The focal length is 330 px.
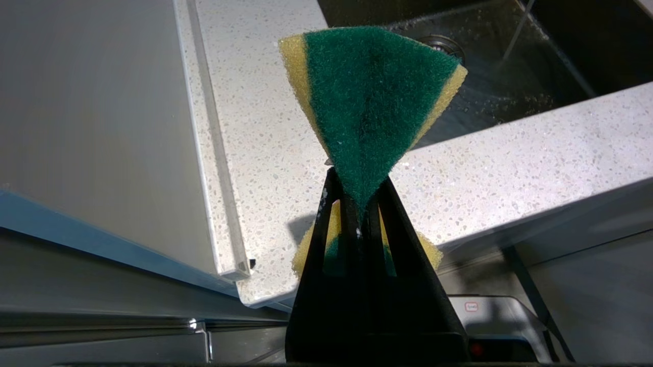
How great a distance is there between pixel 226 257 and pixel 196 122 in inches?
5.21

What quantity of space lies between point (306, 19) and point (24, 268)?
363 millimetres

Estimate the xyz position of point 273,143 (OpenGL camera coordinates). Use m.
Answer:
(-0.053, 0.047, -0.337)

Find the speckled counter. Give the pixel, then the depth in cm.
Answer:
[255,127], 34.2 cm

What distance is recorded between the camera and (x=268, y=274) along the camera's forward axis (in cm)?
28.9

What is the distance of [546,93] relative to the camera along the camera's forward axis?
0.63m

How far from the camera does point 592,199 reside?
32.1cm

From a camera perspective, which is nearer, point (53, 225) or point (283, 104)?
point (53, 225)

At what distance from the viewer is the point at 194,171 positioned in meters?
0.27

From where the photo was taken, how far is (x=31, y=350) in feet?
0.46

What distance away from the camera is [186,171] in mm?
249

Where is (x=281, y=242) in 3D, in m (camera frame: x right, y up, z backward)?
(-0.040, -0.048, -0.300)

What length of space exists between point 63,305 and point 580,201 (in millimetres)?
409

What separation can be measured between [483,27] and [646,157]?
0.48 meters

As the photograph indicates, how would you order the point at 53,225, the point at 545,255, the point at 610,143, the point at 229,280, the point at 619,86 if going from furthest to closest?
the point at 545,255, the point at 619,86, the point at 610,143, the point at 229,280, the point at 53,225

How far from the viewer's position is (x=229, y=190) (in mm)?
309

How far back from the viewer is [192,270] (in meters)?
0.21

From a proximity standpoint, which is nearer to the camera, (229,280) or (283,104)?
(229,280)

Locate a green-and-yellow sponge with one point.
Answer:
(372, 96)
